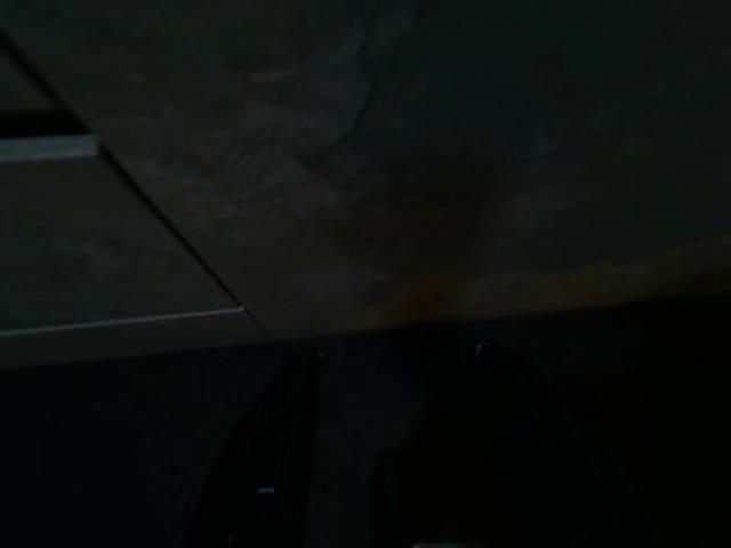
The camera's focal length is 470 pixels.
When you look at this picture and think about how far things are from the camera, which would you say is nearer, pixel (x=315, y=115) or pixel (x=393, y=203)?
Pixel (x=315, y=115).

farther from camera: pixel (x=226, y=39) or pixel (x=208, y=127)?
Pixel (x=208, y=127).

Estimate the camera's range to pixel (x=655, y=145). No need to be exact.
Roughly 16 centimeters.

Please determine whether pixel (x=178, y=126) is closer to the camera than pixel (x=685, y=126).
Yes.

